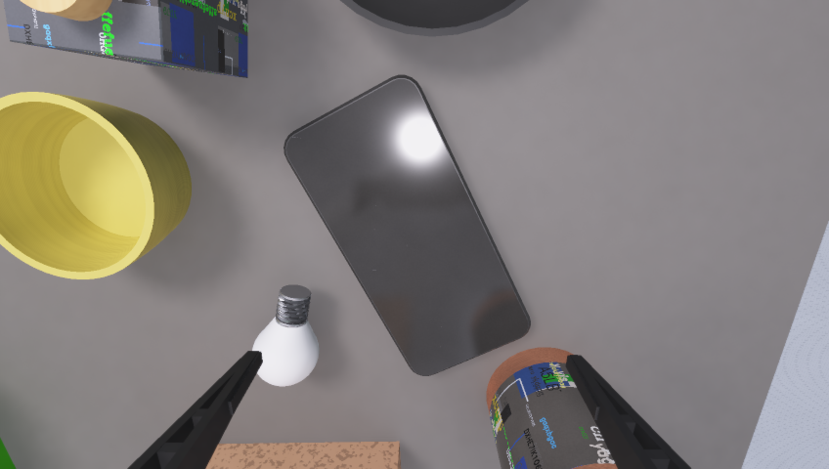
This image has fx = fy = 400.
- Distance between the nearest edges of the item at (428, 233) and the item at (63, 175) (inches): 2.1 in
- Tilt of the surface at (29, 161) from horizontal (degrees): 80°
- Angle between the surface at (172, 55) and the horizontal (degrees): 90°
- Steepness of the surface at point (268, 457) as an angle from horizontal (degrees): 90°
